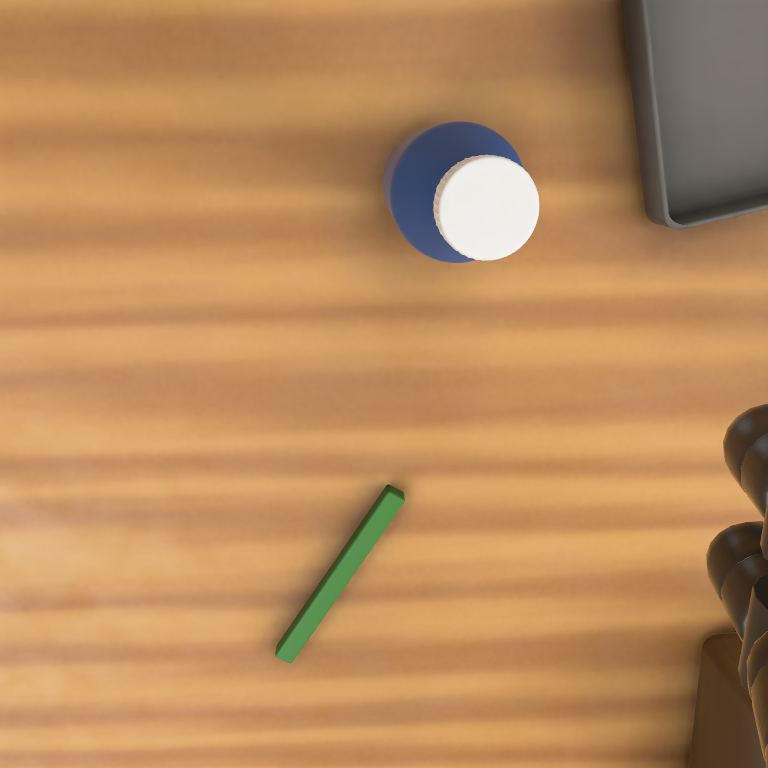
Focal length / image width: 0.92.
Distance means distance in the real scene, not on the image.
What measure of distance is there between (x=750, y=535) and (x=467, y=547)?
1.110 ft

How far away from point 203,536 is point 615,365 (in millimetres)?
272

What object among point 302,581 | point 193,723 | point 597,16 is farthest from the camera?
point 193,723

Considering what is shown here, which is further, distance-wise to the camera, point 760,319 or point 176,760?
point 176,760

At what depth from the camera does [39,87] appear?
361mm

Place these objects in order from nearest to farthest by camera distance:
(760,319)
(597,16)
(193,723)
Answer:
(597,16)
(760,319)
(193,723)

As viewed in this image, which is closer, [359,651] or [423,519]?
[423,519]

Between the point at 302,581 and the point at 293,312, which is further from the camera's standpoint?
the point at 302,581

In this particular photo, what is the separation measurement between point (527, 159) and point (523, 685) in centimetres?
34.6

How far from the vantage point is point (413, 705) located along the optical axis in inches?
19.43

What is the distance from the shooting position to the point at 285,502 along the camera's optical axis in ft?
1.445

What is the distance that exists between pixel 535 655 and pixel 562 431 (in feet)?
0.538

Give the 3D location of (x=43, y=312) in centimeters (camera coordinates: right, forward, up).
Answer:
(-19.0, 39.8, 4.0)

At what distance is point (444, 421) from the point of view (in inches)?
16.80

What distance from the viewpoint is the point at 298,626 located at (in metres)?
0.455

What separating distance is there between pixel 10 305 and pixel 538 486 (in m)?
0.325

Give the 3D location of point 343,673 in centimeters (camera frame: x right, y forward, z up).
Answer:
(-2.7, 48.3, -19.6)

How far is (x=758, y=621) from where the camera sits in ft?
0.352

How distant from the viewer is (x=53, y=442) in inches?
16.64

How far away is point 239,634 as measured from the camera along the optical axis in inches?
18.51

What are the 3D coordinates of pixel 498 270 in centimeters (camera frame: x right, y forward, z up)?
(6.4, 39.9, 6.4)

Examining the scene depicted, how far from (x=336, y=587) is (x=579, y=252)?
249mm

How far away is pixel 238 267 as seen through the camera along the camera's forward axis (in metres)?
0.393
